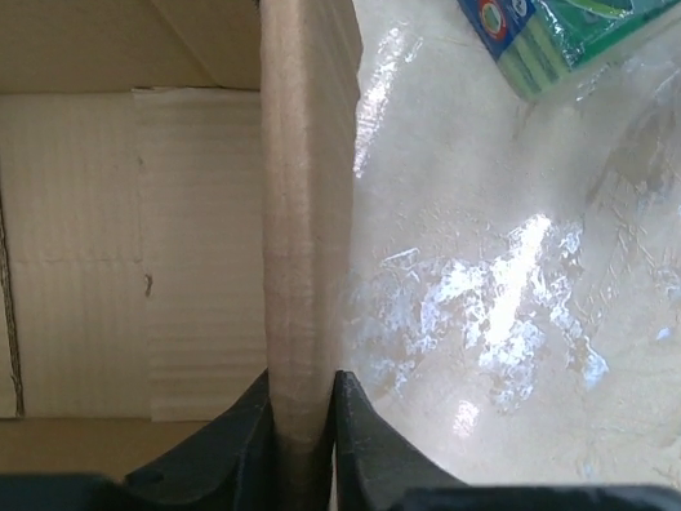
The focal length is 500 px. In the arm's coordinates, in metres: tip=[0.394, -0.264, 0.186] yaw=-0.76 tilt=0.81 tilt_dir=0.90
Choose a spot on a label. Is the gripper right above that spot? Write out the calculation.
Label: at (498, 8)
Going straight down, the gripper lands at: (346, 326)
Gap right in the picture ≈ 0.083 m
Gap up in the picture ≈ 0.175 m
Picture right, in the arm's axes = (cos(yaw), sin(yaw)) = (cos(-0.76), sin(-0.76)) = (0.725, -0.689)
Picture up, in the arm's axes = (-sin(yaw), cos(yaw)) = (0.689, 0.725)
Move = gap right * picture right + gap up * picture up = 0.083 * (0.725, -0.689) + 0.175 * (0.689, 0.725) = (0.181, 0.070) m
New position = tip + move = (0.394, -0.264) + (0.181, 0.070) = (0.575, -0.194) m
Distance to move = sqrt(0.181^2 + 0.070^2) = 0.194 m
Lined up (within 0.02 m)? 0.194 >= 0.02, so no
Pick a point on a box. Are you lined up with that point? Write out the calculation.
Box: at (543, 30)
Going straight down, the gripper lands at: (346, 326)
Gap right in the picture ≈ 0.101 m
Gap up in the picture ≈ 0.154 m
Picture right, in the arm's axes = (cos(yaw), sin(yaw)) = (cos(-0.76), sin(-0.76)) = (0.725, -0.689)
Picture up, in the arm's axes = (-sin(yaw), cos(yaw)) = (0.689, 0.725)
Move = gap right * picture right + gap up * picture up = 0.101 * (0.725, -0.689) + 0.154 * (0.689, 0.725) = (0.179, 0.042) m
New position = tip + move = (0.394, -0.264) + (0.179, 0.042) = (0.573, -0.222) m
Distance to move = sqrt(0.179^2 + 0.042^2) = 0.184 m
Lined up (within 0.02 m)? 0.184 >= 0.02, so no
